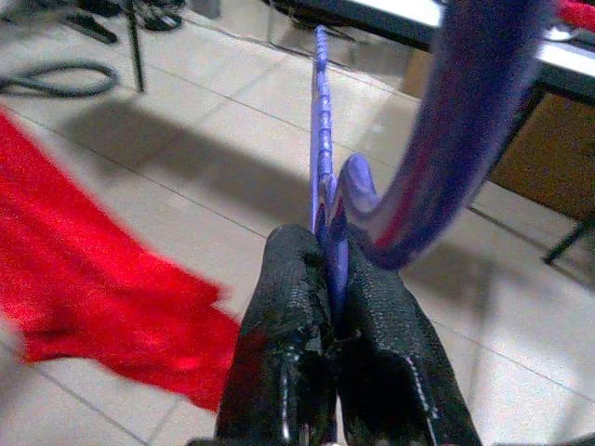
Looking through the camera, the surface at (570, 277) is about 40.9 inches away.
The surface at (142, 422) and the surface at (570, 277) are 44.9 inches apart.
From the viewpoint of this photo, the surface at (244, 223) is 40.3 inches away.
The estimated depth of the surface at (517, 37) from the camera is 1.4 inches.
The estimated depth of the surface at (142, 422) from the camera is 27.9 inches.
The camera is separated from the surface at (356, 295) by 2.6 inches.
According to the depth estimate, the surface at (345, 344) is 2.5 inches from the camera.
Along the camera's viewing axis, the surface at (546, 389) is 33.0 inches out.
